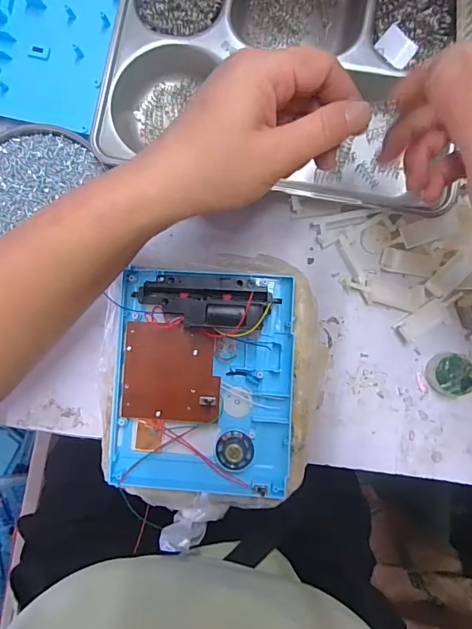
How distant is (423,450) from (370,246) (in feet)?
0.56

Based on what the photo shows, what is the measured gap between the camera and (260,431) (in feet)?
1.06

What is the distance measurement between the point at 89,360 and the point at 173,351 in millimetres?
90

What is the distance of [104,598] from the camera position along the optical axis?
0.849 feet

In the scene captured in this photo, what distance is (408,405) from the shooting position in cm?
35.4

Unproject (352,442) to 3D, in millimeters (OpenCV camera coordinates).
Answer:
(95, 104, 355)

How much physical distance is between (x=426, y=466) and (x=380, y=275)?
158mm

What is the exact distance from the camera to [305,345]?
315 mm

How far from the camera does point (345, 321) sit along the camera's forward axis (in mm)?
355

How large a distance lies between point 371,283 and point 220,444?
17.6 centimetres

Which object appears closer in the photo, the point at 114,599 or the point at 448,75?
the point at 448,75

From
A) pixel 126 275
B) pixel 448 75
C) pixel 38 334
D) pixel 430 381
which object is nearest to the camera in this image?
pixel 448 75

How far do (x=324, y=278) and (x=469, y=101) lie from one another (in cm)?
19.1

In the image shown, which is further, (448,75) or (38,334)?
(38,334)

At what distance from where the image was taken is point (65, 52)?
0.34 m

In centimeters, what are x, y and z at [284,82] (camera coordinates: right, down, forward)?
(2.4, -11.5, 19.9)

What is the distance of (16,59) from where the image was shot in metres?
0.34

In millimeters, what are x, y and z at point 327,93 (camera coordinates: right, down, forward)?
(49, -119, 218)

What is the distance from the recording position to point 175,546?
316mm

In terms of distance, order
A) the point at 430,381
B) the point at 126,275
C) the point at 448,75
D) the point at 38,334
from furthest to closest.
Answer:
the point at 430,381 > the point at 126,275 > the point at 38,334 > the point at 448,75

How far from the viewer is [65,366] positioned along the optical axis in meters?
0.36

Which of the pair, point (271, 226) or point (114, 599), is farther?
point (271, 226)

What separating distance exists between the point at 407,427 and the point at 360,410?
0.04 meters
